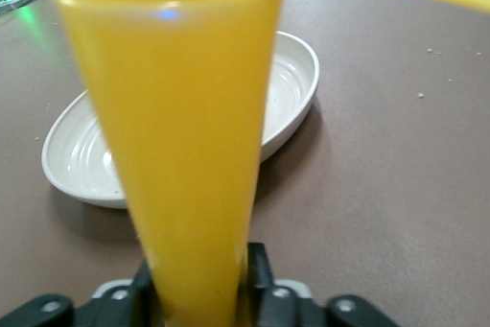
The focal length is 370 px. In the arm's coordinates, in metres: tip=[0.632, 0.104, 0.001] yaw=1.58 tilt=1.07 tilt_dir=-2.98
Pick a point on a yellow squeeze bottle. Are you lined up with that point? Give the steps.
Yellow squeeze bottle: at (171, 29)
Where the gripper would land if lowered vertically: (216, 274)
Error right in the image ≈ 0.035 m (measured in the arm's xy plane; from this camera angle, the point appears left of the landing spot)
Error up in the image ≈ -0.037 m (measured in the arm's xy plane; from this camera angle, the point appears above the landing spot)
Image right, in the arm's axes = (cos(yaw), sin(yaw)) = (cos(1.58), sin(1.58)) = (-0.009, 1.000)
Image up, in the arm's axes = (-sin(yaw), cos(yaw)) = (-1.000, -0.009)
Move = error right × image right + error up × image up = 0.035 × (-0.009, 1.000) + (-0.037) × (-1.000, -0.009) = (0.037, 0.035) m
Target = tip + move = (0.632, 0.104) + (0.037, 0.035) = (0.669, 0.139) m
Distance to move = √(0.037² + 0.035²) = 0.051 m
Lined up (within 0.02 m)? 0.051 ≥ 0.02, so no
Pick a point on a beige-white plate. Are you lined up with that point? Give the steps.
Beige-white plate: at (77, 160)
Where the gripper would land if lowered vertically: (216, 274)
Error right in the image ≈ -0.096 m
Error up in the image ≈ 0.094 m
Image right, in the arm's axes = (cos(yaw), sin(yaw)) = (cos(1.58), sin(1.58)) = (-0.009, 1.000)
Image up, in the arm's axes = (-sin(yaw), cos(yaw)) = (-1.000, -0.009)
Move = error right × image right + error up × image up = -0.096 × (-0.009, 1.000) + 0.094 × (-1.000, -0.009) = (-0.093, -0.097) m
Target = tip + move = (0.632, 0.104) + (-0.093, -0.097) = (0.539, 0.007) m
Distance to move = √((-0.093)² + (-0.097)²) = 0.134 m
Lined up (within 0.02 m)? 0.134 ≥ 0.02, so no
